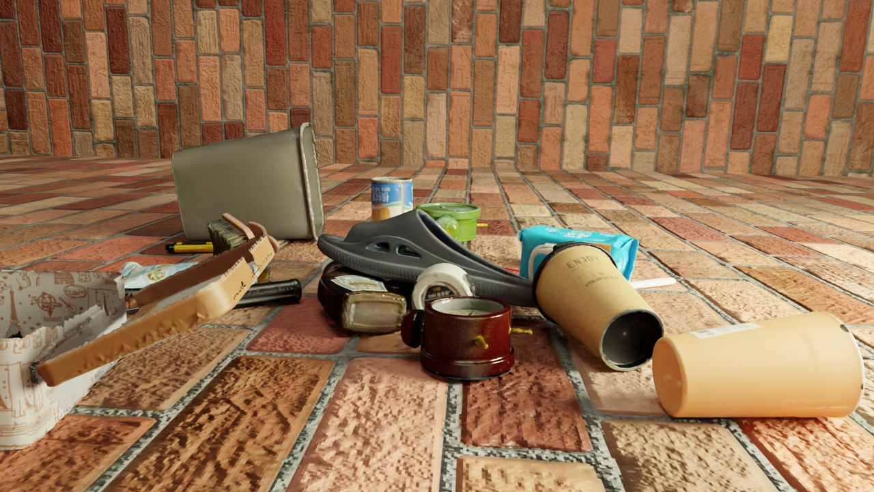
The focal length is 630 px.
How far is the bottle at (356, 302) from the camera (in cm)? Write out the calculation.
Edge pixels: (317, 286), (402, 319)
Physical size across the line of sight ≈ 10.1 cm
Size in pixels = √((402 - 317)² + (319 - 286)²) = 91 px
Depth = focal length × physical size / size in pixels = 630 × 10.1 / 91 = 69.9 cm
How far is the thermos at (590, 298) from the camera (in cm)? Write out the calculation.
Edge pixels: (539, 265), (652, 354)
Physical size across the line of sight ≈ 13.7 cm
Size in pixels = √((652 - 539)² + (354 - 265)²) = 144 px
Depth = focal length × physical size / size in pixels = 630 × 13.7 / 144 = 59.9 cm
